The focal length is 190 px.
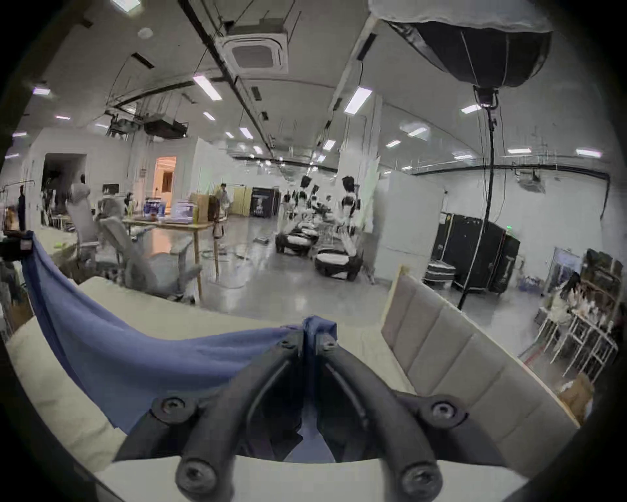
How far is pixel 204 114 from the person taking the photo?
4871 mm

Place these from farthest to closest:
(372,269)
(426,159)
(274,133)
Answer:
(274,133)
(426,159)
(372,269)

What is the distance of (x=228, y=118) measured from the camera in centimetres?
537.4

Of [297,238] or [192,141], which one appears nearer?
[297,238]

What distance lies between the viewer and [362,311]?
6.465 feet

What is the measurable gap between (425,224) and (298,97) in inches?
232.15

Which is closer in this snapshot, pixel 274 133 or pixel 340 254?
pixel 340 254

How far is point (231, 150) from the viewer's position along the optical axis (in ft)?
21.937

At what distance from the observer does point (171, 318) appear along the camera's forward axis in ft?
2.252

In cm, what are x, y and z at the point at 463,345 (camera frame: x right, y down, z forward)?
(44.7, 28.2, 38.9)

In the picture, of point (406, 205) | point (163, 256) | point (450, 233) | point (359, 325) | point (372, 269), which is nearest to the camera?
point (163, 256)

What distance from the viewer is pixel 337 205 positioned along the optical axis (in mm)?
2620

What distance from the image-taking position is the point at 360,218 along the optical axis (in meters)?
3.182

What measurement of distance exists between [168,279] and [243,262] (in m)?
1.828

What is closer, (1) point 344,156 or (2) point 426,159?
(1) point 344,156

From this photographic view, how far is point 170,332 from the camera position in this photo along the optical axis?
0.605 metres

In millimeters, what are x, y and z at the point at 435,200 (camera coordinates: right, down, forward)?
(1927, -797, 2484)

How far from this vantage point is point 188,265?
121.8 centimetres

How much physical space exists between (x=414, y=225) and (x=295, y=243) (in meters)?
2.114

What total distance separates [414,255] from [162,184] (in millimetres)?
8231

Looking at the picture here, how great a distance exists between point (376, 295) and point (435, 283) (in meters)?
1.634

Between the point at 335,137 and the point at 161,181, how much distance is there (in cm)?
675.8

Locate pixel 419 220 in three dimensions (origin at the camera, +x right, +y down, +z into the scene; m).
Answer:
(1.653, -0.484, 2.587)
